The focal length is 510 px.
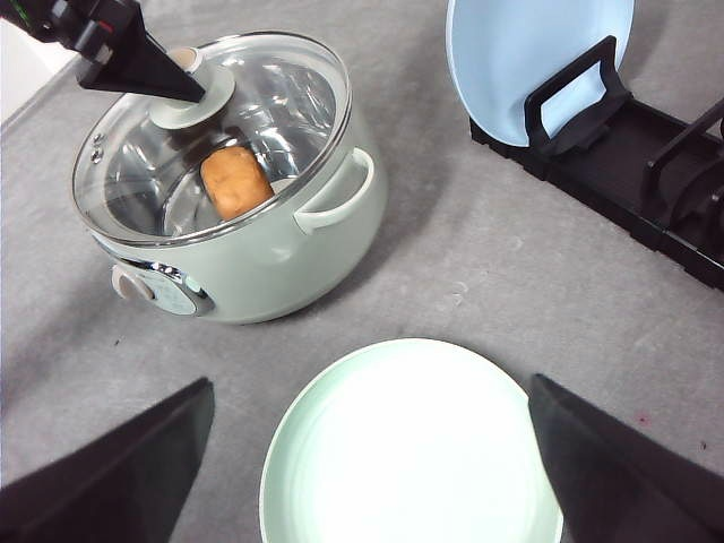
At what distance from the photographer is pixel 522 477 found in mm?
334

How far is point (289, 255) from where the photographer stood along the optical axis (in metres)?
0.380

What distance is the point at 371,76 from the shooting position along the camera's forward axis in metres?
0.630

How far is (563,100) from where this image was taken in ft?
1.559

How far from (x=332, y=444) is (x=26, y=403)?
1.024 ft

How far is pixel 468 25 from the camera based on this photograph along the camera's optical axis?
409 millimetres

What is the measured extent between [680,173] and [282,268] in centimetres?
33.5

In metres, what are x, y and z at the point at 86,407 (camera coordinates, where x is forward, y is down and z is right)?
(0.461, 0.124, -0.256)

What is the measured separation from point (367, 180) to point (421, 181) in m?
0.162

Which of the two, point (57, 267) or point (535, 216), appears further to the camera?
point (57, 267)

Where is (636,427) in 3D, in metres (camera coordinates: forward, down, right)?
(0.344, 0.105, 0.176)

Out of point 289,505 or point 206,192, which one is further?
point 206,192

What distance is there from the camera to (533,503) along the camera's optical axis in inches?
12.74

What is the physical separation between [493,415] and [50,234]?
552 millimetres

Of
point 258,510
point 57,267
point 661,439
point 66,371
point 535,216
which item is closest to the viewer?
point 661,439

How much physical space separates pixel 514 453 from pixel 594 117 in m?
0.314

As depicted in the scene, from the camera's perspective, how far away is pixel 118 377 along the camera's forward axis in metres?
0.472

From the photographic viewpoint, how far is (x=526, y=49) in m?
0.457

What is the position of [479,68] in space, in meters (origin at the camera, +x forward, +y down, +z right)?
(0.433, -0.170, 0.090)

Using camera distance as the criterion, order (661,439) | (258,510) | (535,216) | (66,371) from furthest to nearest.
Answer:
1. (66,371)
2. (535,216)
3. (258,510)
4. (661,439)

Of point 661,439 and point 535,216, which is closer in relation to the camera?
point 661,439

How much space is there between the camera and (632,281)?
400mm

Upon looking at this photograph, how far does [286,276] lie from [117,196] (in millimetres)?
161
